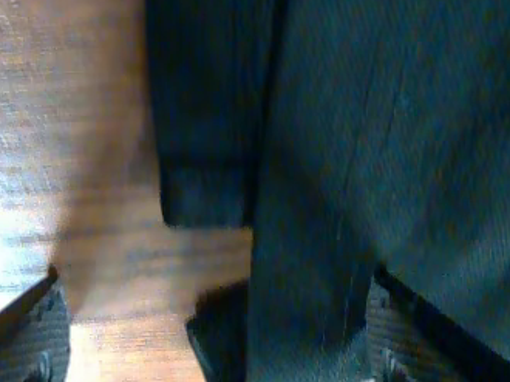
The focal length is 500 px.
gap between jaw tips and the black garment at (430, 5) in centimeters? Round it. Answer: ~6cm
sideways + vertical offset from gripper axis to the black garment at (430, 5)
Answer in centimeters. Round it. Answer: 3cm right; 5cm up
